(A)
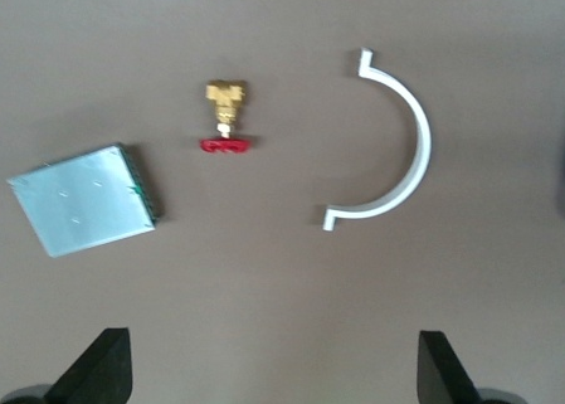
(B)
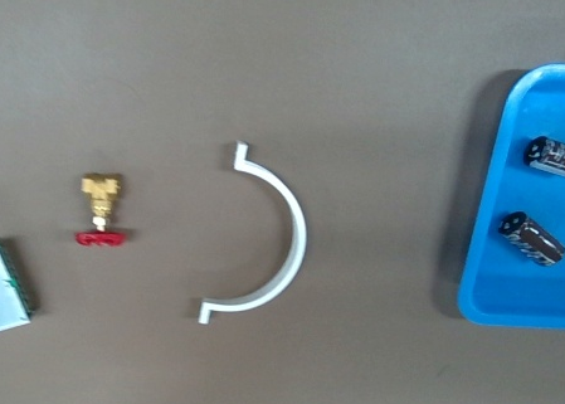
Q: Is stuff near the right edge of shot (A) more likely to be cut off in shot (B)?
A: no
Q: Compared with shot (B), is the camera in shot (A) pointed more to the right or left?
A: left
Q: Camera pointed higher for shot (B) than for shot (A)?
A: yes
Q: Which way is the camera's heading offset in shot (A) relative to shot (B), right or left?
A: left
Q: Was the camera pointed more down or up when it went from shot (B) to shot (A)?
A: down
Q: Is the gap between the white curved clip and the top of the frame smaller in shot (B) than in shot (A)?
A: no
